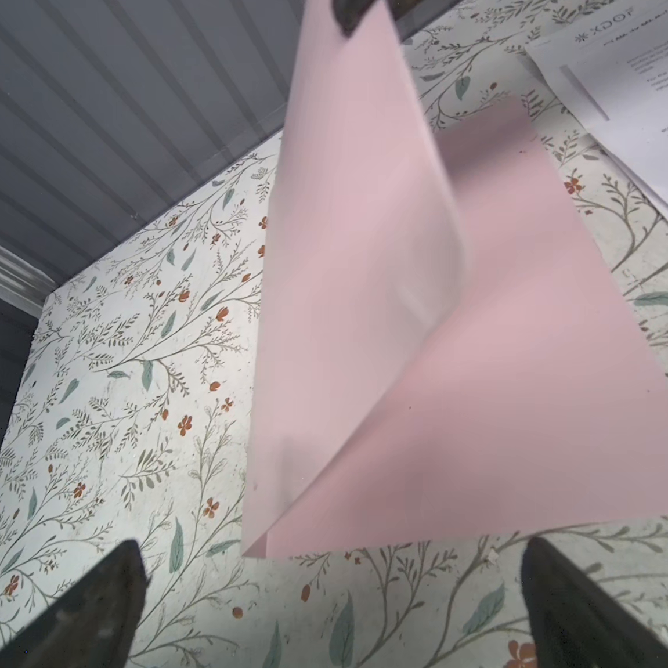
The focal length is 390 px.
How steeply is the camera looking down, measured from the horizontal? 49 deg
